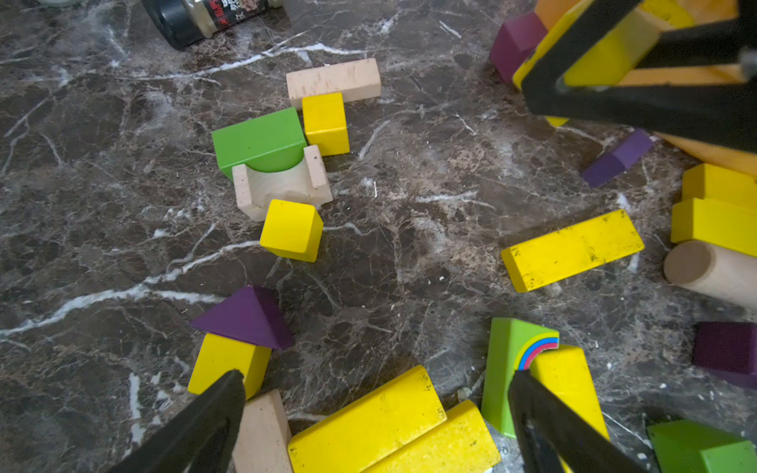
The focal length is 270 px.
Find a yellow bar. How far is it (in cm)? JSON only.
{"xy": [595, 242], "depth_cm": 18.3}
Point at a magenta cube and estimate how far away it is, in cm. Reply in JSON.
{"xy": [521, 33], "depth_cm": 20.8}
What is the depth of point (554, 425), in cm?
7.2
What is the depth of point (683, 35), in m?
0.10
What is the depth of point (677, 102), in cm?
7.6
